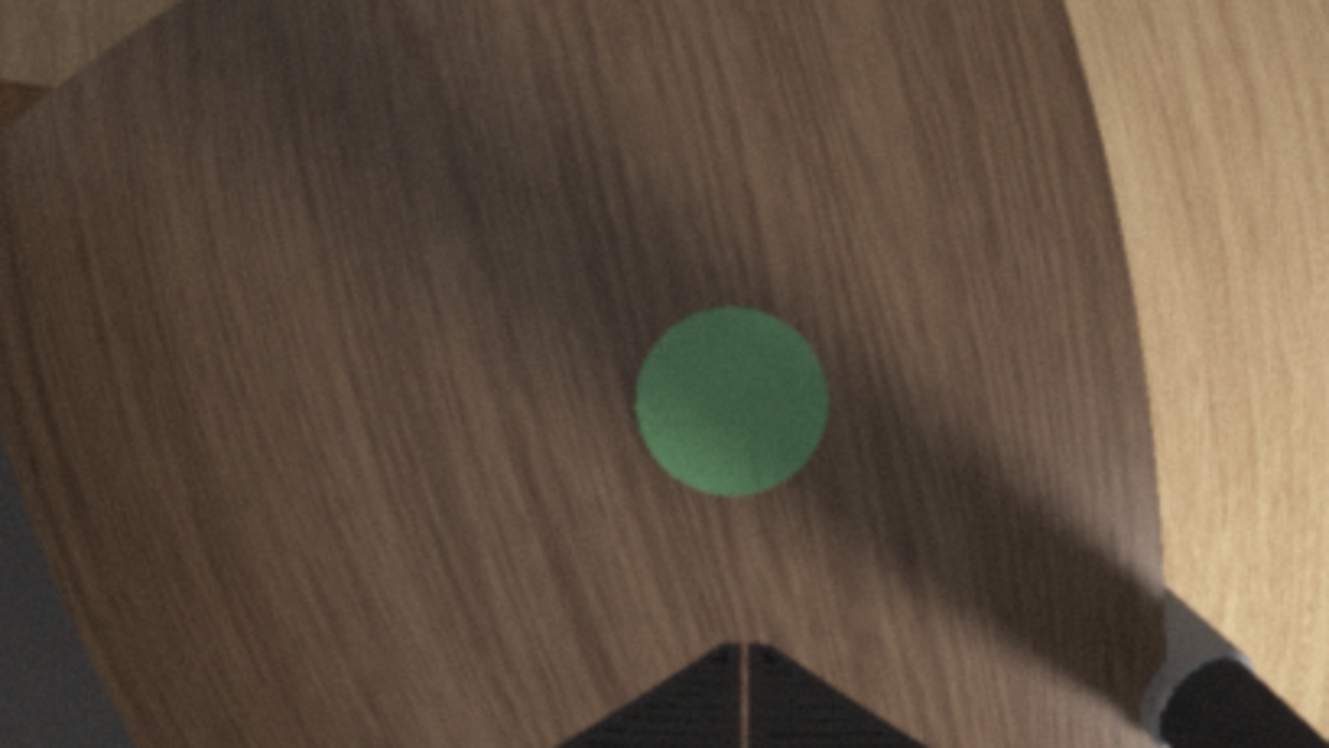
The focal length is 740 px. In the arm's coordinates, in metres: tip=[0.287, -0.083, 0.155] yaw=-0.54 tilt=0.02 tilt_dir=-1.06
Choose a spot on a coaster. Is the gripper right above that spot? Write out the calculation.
Coaster: pixel (732, 401)
Where the gripper would land: (740, 398)
Offset right in the picture ≈ -0.004 m
Offset up in the picture ≈ -0.001 m
Picture right, in the arm's axes = (cos(yaw), sin(yaw)) = (cos(-0.54), sin(-0.54)) = (0.858, -0.514)
Picture up, in the arm's axes = (-sin(yaw), cos(yaw)) = (0.514, 0.858)
Move = offset right * picture right + offset up * picture up = -0.004 * (0.858, -0.514) + (-0.001) * (0.514, 0.858) = (-0.004, 0.001) m
Goal = tip + move = (0.287, -0.083) + (-0.004, 0.001) = (0.283, -0.082) m
Distance to move = sqrt((-0.004)^2 + 0.001^2) = 0.004 m
Lined up (within 0.02 m)? 0.004 < 0.02, so yes
